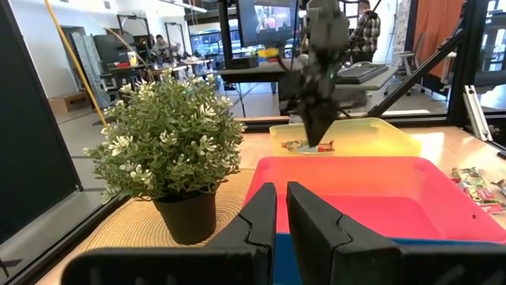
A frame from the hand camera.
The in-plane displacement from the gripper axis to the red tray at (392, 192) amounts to 20.1 cm right and 14.7 cm down.
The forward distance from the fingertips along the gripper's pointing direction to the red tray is 24.9 cm.
